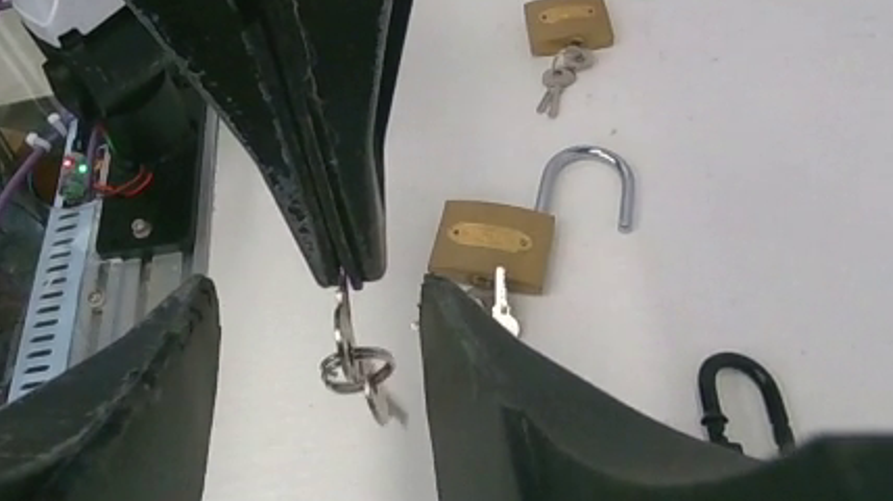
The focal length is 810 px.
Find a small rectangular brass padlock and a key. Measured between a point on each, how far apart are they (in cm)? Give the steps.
Small rectangular brass padlock: pixel (485, 236), depth ≈ 47.5 cm
Key: pixel (499, 284), depth ≈ 46.1 cm
Offset across the image ≈ 2.7 cm
Depth offset = 47.5 - 46.1 = 1.4 cm
Straight-line distance = √(offset across the image² + depth offset²) = √(2.7² + 1.4²) = 3.0 cm
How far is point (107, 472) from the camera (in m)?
0.073
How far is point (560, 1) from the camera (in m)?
0.581
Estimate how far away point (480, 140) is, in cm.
54.4
